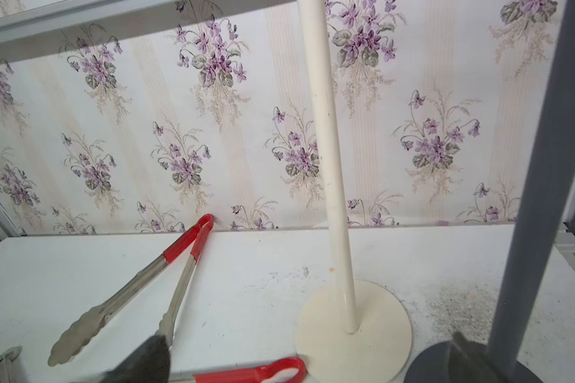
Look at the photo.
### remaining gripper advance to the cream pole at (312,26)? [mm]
Around 163 millimetres.

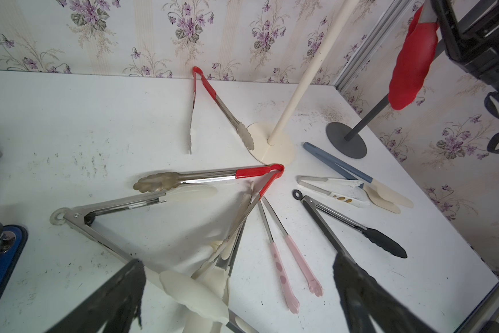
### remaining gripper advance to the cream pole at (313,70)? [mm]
Around 311 millimetres.

